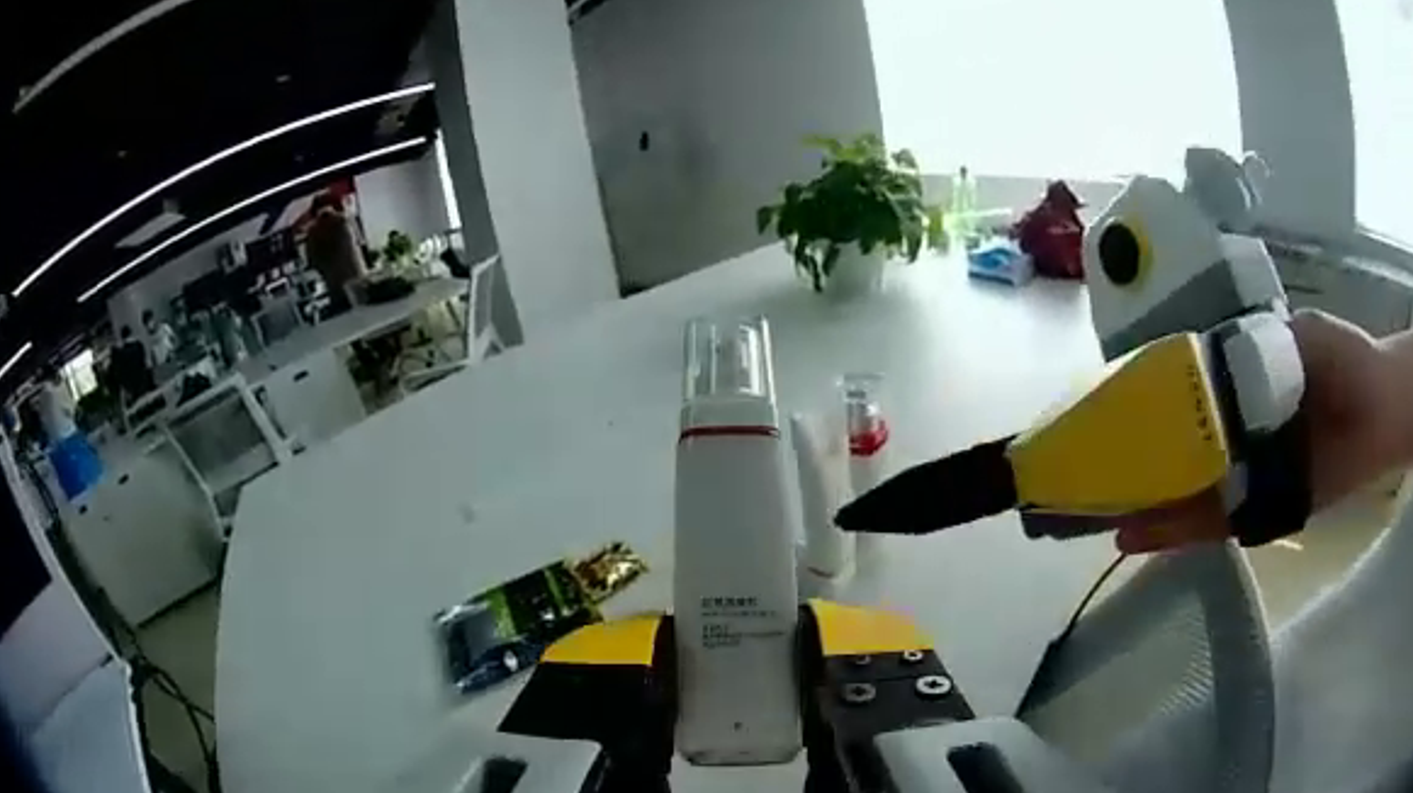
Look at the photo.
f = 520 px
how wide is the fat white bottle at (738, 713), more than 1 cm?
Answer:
yes
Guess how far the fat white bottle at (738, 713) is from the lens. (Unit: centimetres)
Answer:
9.0 cm
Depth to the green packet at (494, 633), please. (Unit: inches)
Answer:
15.4 in
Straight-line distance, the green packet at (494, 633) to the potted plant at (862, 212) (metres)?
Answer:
0.928 m
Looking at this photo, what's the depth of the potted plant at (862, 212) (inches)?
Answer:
38.0 in
